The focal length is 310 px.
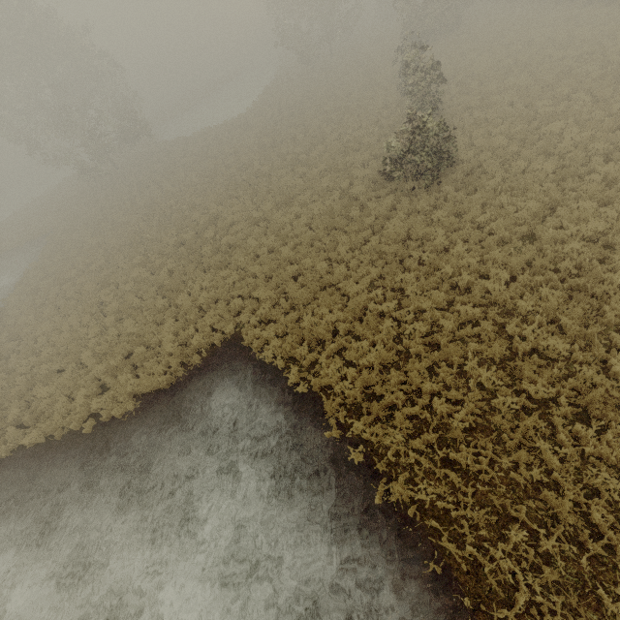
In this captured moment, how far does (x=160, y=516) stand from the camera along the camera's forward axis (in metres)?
8.66

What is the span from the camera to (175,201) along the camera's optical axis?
2333cm

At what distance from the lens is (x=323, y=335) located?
10.5 metres

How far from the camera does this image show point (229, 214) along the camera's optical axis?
63.9 feet

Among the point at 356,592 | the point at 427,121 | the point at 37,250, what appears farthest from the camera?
the point at 37,250

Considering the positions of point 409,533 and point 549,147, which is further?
point 549,147

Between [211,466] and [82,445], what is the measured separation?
574 centimetres

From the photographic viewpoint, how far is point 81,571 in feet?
27.7

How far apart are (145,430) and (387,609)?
28.7 feet

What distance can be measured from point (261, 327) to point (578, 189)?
12.0m

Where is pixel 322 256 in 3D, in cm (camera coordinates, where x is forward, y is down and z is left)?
(1341, -233, -52)

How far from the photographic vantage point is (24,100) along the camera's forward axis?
3212 centimetres

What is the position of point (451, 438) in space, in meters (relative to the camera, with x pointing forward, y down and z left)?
(7.34, 3.04, -3.36)

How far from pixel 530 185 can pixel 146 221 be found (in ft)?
79.9

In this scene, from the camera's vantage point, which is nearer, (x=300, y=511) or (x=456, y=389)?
(x=300, y=511)

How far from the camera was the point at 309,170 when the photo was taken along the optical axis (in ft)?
63.3

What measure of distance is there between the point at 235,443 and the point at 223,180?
2025 cm

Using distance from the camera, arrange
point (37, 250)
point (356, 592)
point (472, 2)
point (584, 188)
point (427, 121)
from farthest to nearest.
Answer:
point (472, 2) > point (37, 250) > point (427, 121) > point (584, 188) > point (356, 592)

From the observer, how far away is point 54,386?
13.5 meters

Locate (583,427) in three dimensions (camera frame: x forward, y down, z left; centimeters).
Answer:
(662, 252, -585)

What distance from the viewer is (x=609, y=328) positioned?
25.4 feet

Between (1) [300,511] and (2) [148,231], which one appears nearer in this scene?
(1) [300,511]

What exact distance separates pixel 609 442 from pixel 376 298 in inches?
256
